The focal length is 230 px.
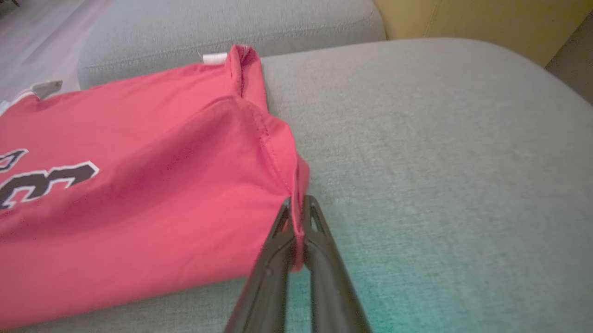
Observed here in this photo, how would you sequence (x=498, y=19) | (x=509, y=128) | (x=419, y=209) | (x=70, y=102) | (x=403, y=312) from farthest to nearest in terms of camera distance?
(x=498, y=19) → (x=70, y=102) → (x=509, y=128) → (x=419, y=209) → (x=403, y=312)

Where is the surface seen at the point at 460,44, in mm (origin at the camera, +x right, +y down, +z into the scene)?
(189, -163, 255)

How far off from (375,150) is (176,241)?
0.134 meters

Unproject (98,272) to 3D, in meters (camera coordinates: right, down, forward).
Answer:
(-0.102, 0.045, 0.113)

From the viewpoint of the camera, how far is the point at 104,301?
0.352ft

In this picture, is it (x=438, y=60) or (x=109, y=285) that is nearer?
(x=109, y=285)

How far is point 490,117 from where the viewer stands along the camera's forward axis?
0.564 ft

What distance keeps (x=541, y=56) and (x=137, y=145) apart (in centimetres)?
62.2

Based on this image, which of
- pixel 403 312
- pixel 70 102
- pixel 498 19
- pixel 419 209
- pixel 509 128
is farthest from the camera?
pixel 498 19

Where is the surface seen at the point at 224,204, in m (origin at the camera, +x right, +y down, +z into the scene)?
(-0.040, 0.011, 0.126)

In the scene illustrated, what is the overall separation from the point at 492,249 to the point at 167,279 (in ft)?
0.550

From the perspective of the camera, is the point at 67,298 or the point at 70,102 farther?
the point at 70,102

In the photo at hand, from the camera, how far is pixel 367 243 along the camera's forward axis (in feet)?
0.400

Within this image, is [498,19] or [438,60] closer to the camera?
[438,60]

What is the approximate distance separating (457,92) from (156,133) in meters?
0.250

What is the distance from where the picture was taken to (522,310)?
0.103m

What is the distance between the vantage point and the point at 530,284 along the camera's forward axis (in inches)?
4.26

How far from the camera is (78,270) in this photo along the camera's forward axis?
11.5cm

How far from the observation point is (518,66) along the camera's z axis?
223 millimetres

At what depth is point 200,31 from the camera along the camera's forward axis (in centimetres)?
34.6

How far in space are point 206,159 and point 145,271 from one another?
0.212ft

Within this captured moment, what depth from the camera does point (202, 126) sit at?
122 mm

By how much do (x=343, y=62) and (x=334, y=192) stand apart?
160 millimetres
